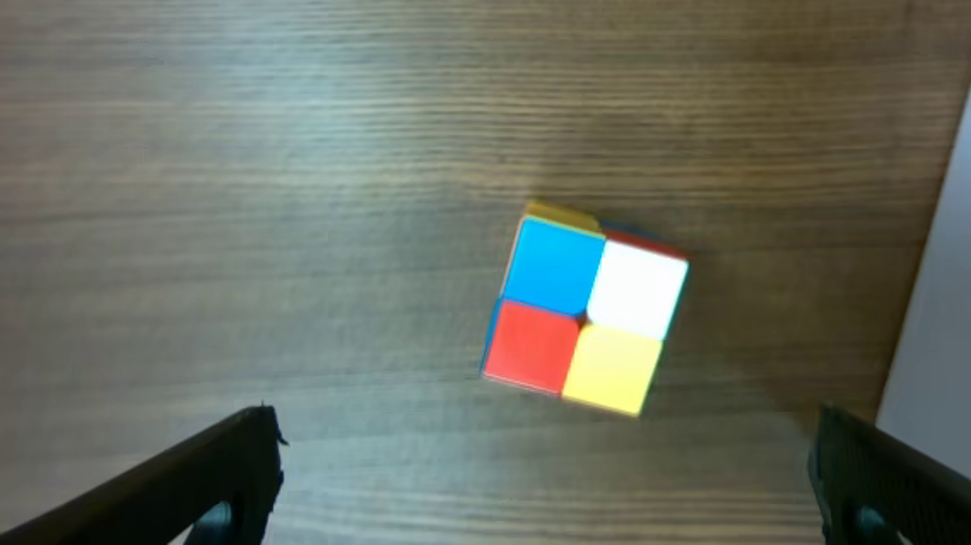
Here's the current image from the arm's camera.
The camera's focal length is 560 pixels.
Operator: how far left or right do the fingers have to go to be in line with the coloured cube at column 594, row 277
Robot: I'd say 1.4 centimetres right.
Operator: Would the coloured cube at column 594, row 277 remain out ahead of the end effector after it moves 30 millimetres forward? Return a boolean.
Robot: true
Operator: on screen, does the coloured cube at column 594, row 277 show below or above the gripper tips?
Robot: In the 2D image, the coloured cube at column 594, row 277 is above the gripper tips.
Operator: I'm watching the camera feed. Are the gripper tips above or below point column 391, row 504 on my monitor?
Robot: In the frame, the gripper tips are above point column 391, row 504.
